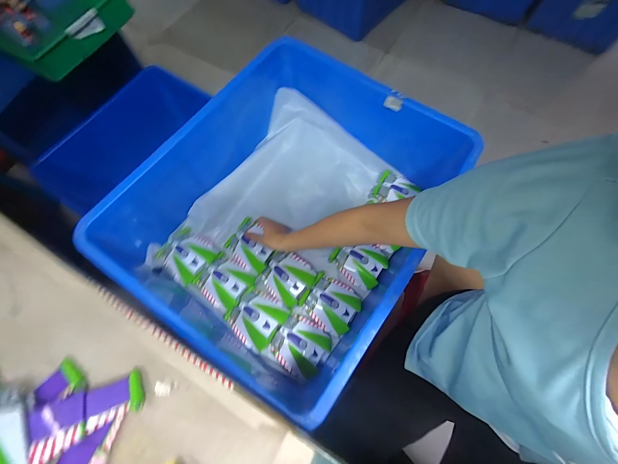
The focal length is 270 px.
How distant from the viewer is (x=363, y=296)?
0.634 meters

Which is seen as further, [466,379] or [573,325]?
[466,379]

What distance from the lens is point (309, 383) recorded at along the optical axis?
0.526 metres

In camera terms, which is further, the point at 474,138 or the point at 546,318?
the point at 474,138

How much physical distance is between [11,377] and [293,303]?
0.422 metres

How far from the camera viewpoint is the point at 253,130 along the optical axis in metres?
0.742

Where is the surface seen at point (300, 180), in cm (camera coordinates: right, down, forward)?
(-2.1, -13.3, 70.3)

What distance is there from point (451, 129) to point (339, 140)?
0.276 meters

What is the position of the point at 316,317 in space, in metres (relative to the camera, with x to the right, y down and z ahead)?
(0.016, 0.185, 0.587)

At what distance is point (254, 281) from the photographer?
2.037 feet

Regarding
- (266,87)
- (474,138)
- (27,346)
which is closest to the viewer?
(27,346)

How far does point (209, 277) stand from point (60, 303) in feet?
0.861

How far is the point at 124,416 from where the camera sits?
1.007 ft

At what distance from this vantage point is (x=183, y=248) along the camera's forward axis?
0.623m

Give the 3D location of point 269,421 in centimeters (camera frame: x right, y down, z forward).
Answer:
(-4.6, 22.0, 31.6)

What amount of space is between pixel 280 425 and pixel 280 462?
0.035 meters

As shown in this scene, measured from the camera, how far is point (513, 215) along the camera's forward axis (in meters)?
0.203

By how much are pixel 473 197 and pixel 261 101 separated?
61.1 cm

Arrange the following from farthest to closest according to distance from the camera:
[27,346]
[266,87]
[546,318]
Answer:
1. [266,87]
2. [27,346]
3. [546,318]

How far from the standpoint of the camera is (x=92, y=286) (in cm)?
37.0

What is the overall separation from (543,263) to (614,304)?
41 mm

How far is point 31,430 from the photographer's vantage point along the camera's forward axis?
0.927 feet

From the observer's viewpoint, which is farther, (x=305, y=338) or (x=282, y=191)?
(x=282, y=191)
